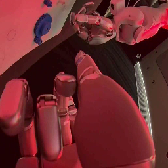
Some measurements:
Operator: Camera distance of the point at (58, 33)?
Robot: about 37.6 cm
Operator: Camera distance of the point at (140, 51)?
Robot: about 278.6 cm
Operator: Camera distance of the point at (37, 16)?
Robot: about 17.7 cm
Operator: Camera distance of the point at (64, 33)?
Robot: about 45.6 cm
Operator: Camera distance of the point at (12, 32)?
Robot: about 13.7 cm
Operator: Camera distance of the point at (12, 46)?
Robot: about 16.1 cm
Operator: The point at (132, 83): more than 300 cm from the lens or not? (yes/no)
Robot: no
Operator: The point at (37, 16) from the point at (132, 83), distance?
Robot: about 243.9 cm
